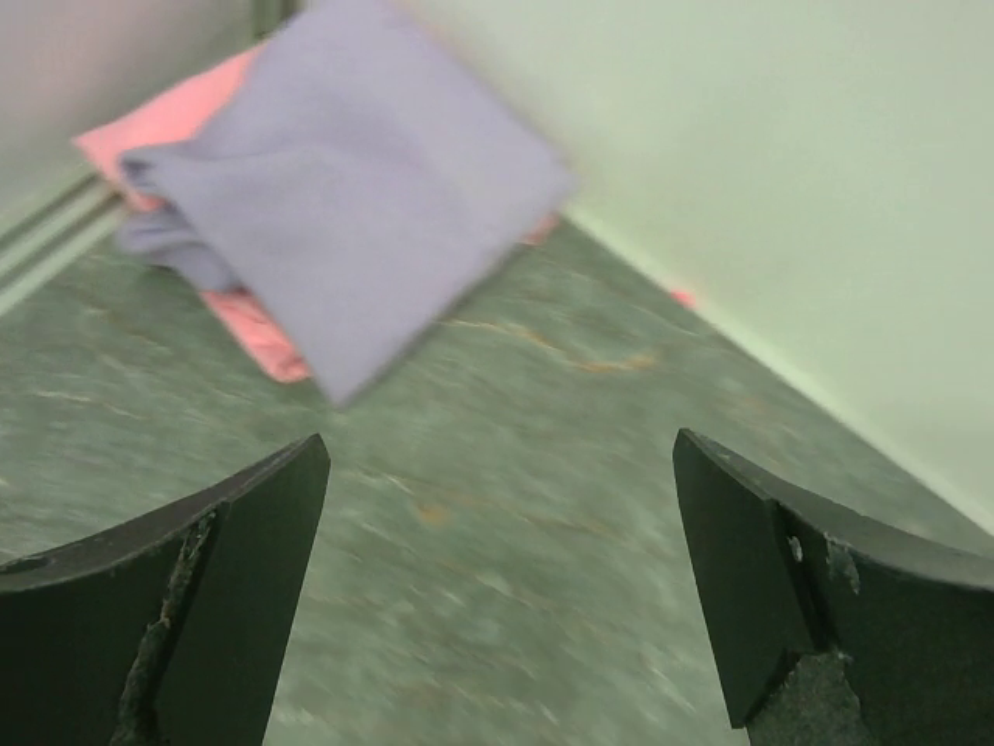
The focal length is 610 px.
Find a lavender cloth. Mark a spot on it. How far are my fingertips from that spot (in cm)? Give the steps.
Where the fingertips would meet: at (498, 451), depth ≈ 14.9 cm
Lavender cloth: at (361, 185), depth ≈ 38.0 cm
Forward = object depth - fingertip depth = 38.0 - 14.9 = 23.1 cm
Right of the fingertips ≈ -8.9 cm
Down from the fingertips ≈ -13.7 cm
Distance = √(forward² + right² + down²) = √(23.1² + (-8.9)² + (-13.7)²) = 28.3 cm
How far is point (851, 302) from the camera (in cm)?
44.5
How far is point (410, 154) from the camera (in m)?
0.397
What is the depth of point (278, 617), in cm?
11.8
